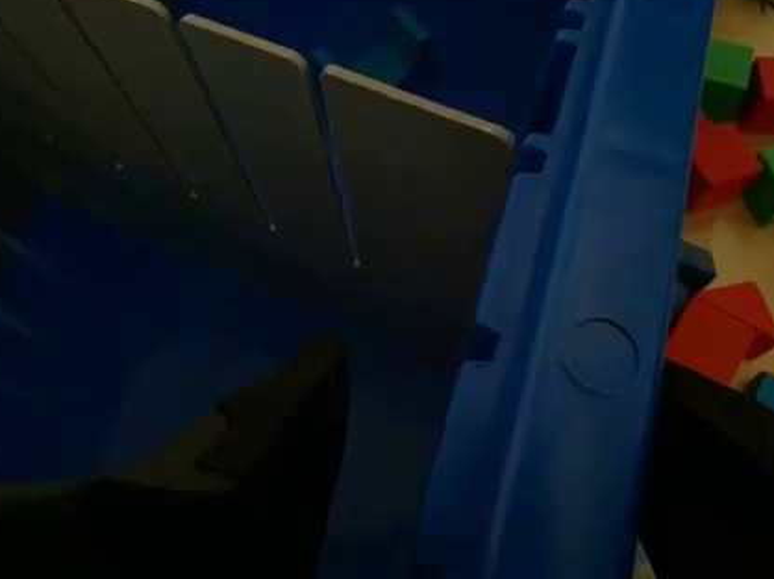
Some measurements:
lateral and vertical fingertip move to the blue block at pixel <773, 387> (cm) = right by 14.1, down by 8.7
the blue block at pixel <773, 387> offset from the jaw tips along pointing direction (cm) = 12.5
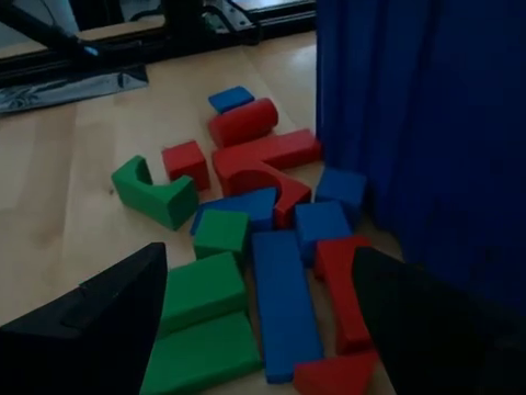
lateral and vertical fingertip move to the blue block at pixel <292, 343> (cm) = right by 2.4, down by 7.9
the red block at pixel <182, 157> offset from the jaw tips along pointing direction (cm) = 17.7
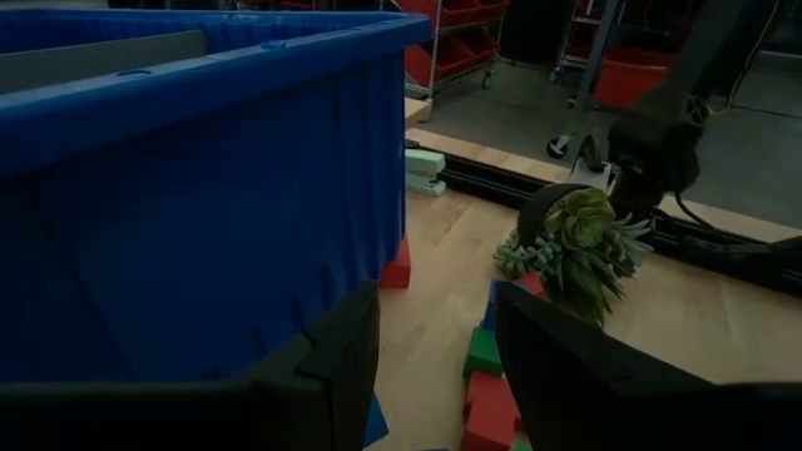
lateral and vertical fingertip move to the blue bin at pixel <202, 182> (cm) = left by 8.9, up by 1.9
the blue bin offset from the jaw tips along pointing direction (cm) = 5.7
